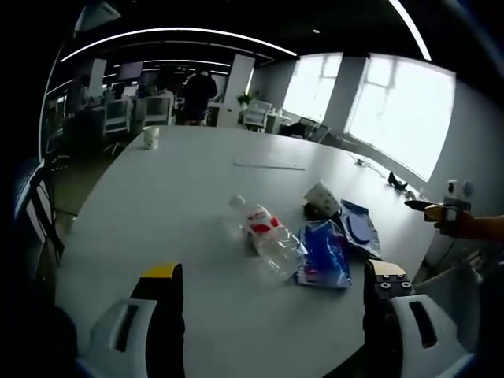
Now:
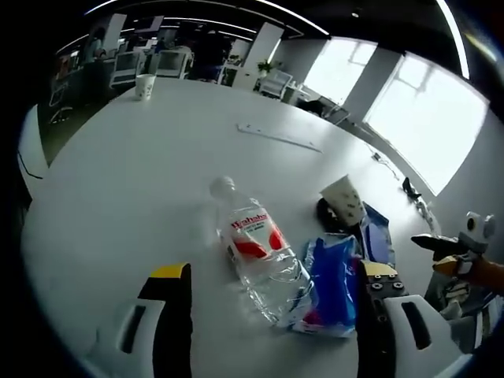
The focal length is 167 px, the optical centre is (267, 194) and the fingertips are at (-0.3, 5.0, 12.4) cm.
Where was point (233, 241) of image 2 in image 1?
[250, 227]
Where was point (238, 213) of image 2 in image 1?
[250, 212]
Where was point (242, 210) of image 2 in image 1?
[252, 210]
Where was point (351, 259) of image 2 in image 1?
[334, 237]
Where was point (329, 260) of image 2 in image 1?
[316, 239]
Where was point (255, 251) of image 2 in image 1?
[263, 228]
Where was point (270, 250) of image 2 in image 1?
[272, 226]
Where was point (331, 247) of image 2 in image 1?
[316, 230]
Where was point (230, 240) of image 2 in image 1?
[248, 227]
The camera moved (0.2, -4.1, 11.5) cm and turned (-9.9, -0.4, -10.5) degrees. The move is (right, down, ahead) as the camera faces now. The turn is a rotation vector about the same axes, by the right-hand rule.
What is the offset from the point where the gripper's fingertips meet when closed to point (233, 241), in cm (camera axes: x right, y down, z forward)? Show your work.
In image 1: (250, 227)
Lens distortion: small
With the camera's turn undone = (250, 227) rotated by (9.9, 0.4, 10.5) degrees = (248, 194)
Parallax in y = 194 - 241 = -47 px
Pixels from centre = 194 - 194 = 0 px
Depth = (focal length * move down - pixels from centre * move ahead) / parallax = (167 * (-4.1) - 0 * 11.5) / (-47) = (-684.7 - 0) / (-47) = -684.7 / (-47) = 14.6 cm
Right of the camera: about -3.1 cm
Down from the camera: about 4.3 cm
From the fingertips = (right, down, depth) - fingertips = (-3.1, 4.3, 14.6) - (-0.3, 5.0, 12.4) = (-2.8, -0.7, 2.2) cm
If I closed now, would that point be between the fingertips? no
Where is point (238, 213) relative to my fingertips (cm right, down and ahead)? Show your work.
In image 1: (250, 212)
Lens distortion: small
With the camera's turn undone = (250, 212) rotated by (9.9, 0.4, 10.5) degrees = (251, 180)
Parallax in y = 180 - 213 = -33 px
Pixels from centre = 180 - 194 = -14 px
Depth = (focal length * move down - pixels from centre * move ahead) / parallax = (167 * (-4.1) - (-14) * 11.5) / (-33) = (-684.7 - (-161)) / (-33) = -523.7 / (-33) = 15.9 cm
Right of the camera = (x - centre x) * depth / focal length = (238 - 267) * 15.9 / 167 = -2.8 cm
Down from the camera = (y - centre y) * depth / focal length = (213 - 194) * 15.9 / 167 = 1.8 cm
From the fingertips = (right, down, depth) - fingertips = (-2.8, 1.8, 15.9) - (-0.3, 5.0, 12.4) = (-2.5, -3.2, 3.5) cm
If I closed now, would that point be between the fingertips? no
